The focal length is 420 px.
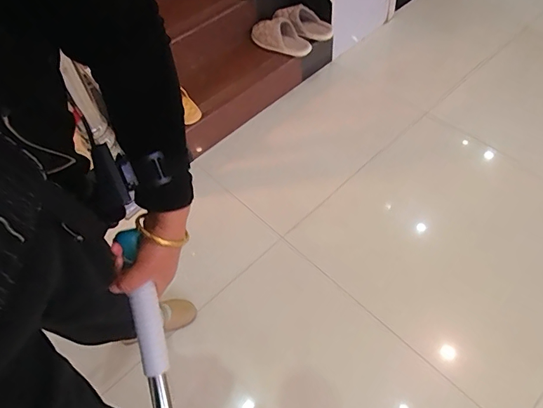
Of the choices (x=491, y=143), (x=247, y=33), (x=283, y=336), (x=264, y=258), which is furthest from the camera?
(x=247, y=33)

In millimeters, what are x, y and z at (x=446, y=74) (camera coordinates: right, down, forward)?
(835, -616, 1995)

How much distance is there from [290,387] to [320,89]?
1268 millimetres

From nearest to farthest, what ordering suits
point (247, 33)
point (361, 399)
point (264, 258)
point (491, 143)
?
1. point (361, 399)
2. point (264, 258)
3. point (491, 143)
4. point (247, 33)

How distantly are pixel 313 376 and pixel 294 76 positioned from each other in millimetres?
1252

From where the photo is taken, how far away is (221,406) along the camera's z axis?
1121 millimetres

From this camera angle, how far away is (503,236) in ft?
4.76

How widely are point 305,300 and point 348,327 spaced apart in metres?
0.15

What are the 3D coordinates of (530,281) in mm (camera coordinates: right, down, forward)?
(825, 246, 1344)

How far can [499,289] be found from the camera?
1340mm

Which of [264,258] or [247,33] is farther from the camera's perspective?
[247,33]

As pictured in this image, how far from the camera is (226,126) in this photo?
1.72 m

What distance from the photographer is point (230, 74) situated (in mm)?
1811

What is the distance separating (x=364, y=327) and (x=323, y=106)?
1.02m

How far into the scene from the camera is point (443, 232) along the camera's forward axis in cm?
152.0

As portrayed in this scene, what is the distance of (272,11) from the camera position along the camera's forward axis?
184.8 centimetres

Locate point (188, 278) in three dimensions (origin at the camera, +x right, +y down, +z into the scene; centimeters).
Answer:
(-26.2, 23.4, 133.2)

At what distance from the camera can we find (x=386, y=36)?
6.981 feet

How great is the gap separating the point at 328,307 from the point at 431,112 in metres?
1.03

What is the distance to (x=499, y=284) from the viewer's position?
4.437 feet

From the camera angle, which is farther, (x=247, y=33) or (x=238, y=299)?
(x=247, y=33)

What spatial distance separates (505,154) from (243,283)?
112.3 cm
